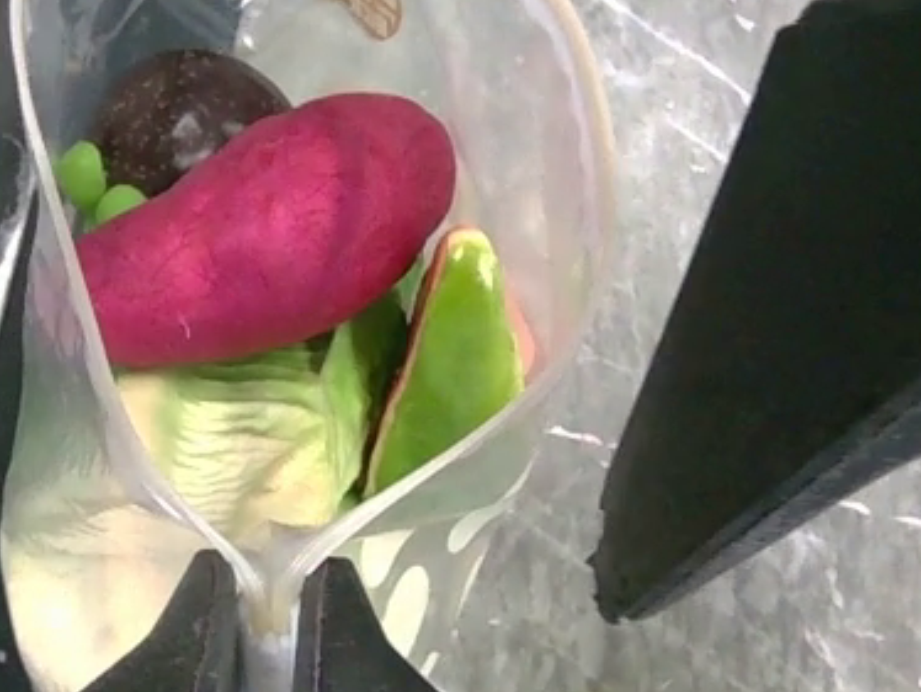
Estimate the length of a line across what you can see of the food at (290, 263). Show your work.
True size ≈ 4.7 cm
Opposite edges: (217, 153), (331, 326)
Apparent size = √((331 − 217)² + (326 − 153)²) = 207 px
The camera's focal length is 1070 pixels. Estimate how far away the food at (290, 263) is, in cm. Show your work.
Depth = focal length × true size / apparent size = 1070 × 4.7 / 207 = 24.3 cm
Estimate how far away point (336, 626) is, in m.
0.111
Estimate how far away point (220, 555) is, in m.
0.138
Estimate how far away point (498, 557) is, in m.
0.451
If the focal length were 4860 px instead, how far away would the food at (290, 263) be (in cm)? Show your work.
Depth = focal length × true size / apparent size = 4860 × 4.7 / 207 = 110.3 cm
